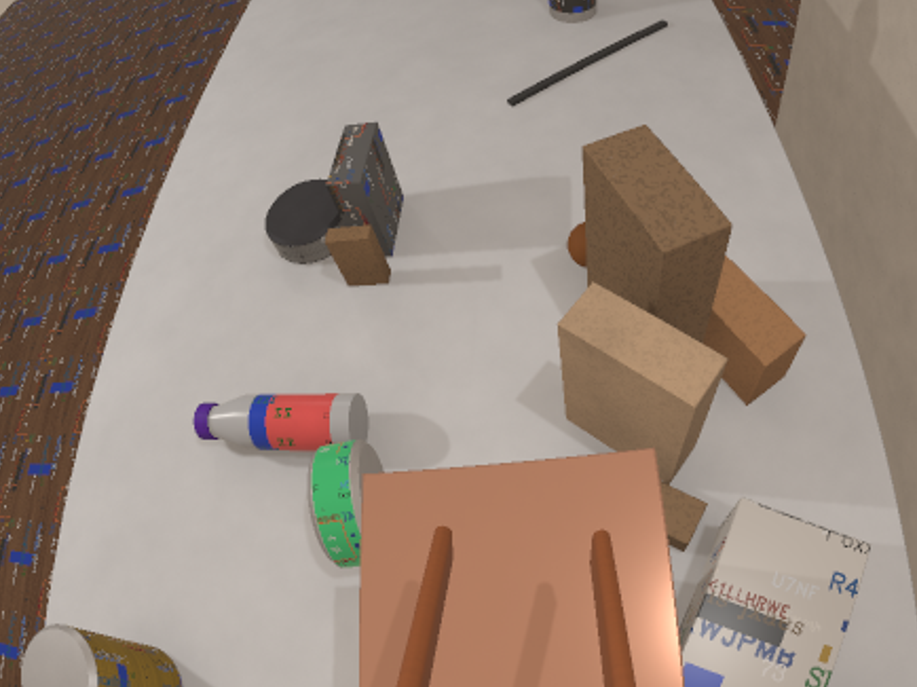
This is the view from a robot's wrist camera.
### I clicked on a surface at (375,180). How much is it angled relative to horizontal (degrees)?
90

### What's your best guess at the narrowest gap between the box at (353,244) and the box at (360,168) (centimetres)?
1.6

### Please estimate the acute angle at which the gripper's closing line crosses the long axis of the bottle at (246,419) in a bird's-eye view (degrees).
0

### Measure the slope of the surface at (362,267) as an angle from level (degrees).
90

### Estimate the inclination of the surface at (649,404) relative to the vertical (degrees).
0

